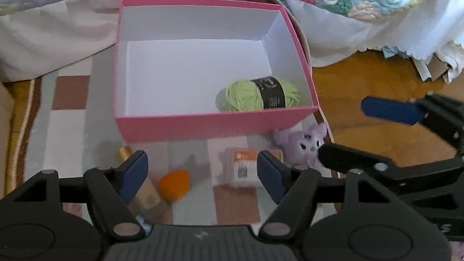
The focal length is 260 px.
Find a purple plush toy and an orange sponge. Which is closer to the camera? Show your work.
Purple plush toy: at (300, 146), depth ≈ 38.7 cm
Orange sponge: at (173, 186), depth ≈ 33.0 cm
Comparison: 33.0 < 38.7
Closer to the camera: orange sponge
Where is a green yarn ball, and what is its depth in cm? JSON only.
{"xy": [243, 96], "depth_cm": 37.6}
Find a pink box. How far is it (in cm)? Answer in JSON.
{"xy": [179, 50], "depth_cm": 47.5}
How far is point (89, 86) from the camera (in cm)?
41.8
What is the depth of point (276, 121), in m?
0.364
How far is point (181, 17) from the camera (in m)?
0.428
